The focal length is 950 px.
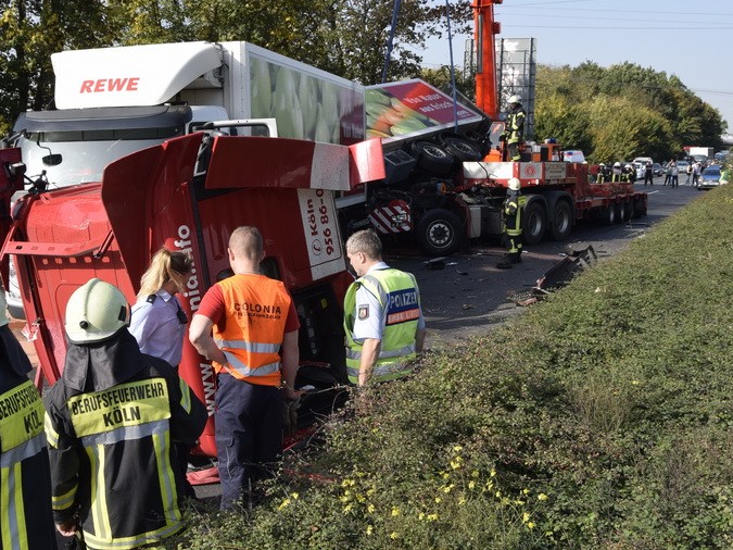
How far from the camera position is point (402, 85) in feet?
58.7

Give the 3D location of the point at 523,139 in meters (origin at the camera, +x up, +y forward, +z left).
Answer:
(2.82, 19.83, -3.27)

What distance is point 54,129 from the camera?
864cm

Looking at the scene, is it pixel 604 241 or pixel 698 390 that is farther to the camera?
pixel 604 241

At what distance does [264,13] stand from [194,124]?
11.7 metres

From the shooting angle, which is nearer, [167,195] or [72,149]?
[167,195]

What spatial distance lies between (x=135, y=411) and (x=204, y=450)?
7.98 ft

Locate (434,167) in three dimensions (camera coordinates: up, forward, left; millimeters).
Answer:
(1952, 17305, -1243)

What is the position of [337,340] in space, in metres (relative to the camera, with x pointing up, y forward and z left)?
(-0.51, 7.44, 0.23)

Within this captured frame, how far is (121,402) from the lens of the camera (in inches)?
129

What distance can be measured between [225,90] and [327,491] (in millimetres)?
7146

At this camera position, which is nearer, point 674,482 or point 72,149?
point 674,482

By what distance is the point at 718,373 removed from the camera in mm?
5862

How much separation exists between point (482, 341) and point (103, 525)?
3092mm

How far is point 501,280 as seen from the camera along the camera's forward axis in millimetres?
14408

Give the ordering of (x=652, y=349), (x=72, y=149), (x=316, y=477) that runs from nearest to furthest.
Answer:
(x=316, y=477) → (x=652, y=349) → (x=72, y=149)

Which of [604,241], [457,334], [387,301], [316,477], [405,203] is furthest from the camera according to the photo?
[604,241]

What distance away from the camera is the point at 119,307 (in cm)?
323

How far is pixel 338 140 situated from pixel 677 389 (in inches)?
352

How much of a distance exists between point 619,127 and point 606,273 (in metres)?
60.0

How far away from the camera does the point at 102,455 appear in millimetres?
3285

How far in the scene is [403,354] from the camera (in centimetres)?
532

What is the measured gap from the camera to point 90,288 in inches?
126
